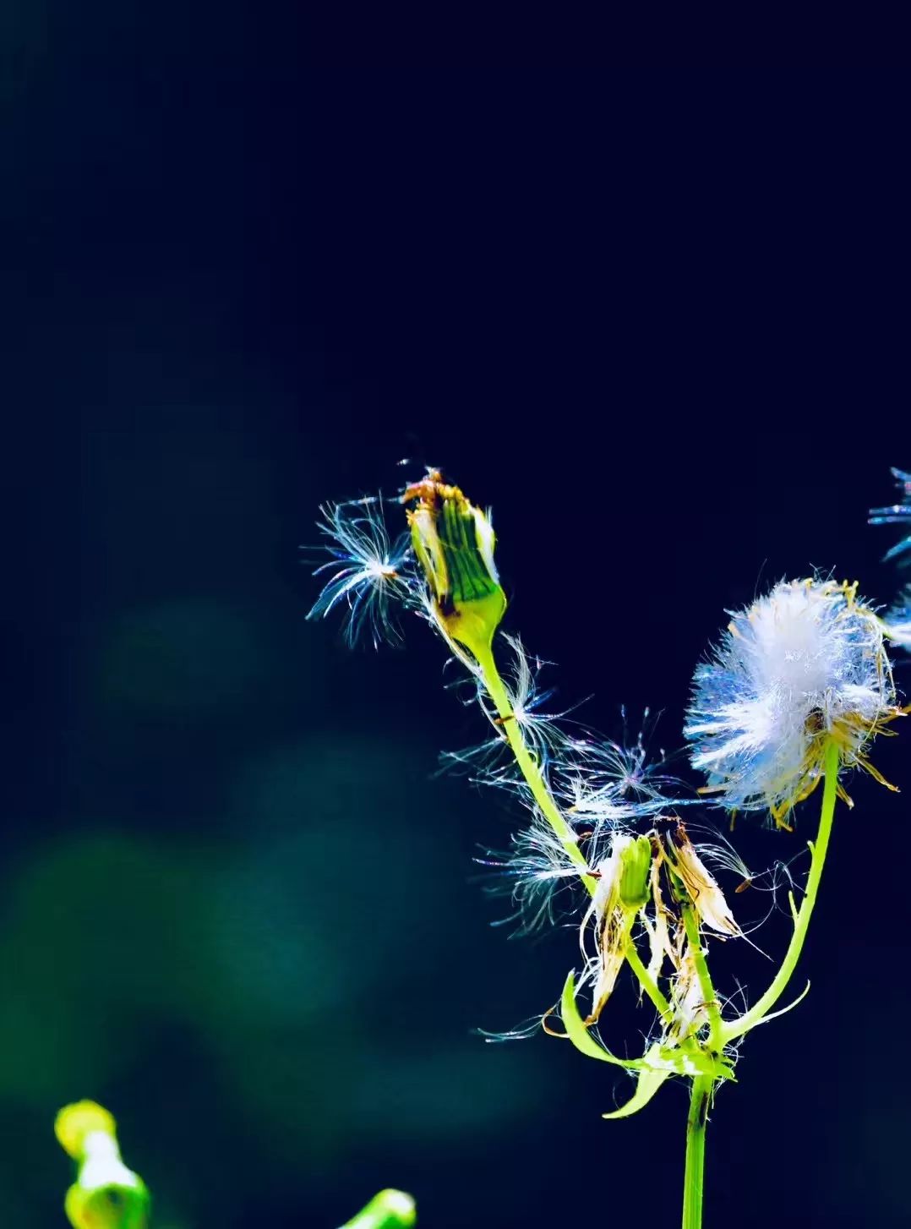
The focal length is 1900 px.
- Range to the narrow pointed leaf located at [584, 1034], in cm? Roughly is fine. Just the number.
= 9
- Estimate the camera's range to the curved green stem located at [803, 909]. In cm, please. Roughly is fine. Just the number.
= 9
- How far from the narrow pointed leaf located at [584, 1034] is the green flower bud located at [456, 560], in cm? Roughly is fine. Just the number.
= 2
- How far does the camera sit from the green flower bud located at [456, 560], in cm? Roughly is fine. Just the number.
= 9
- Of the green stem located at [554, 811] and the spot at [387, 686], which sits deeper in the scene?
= spot at [387, 686]
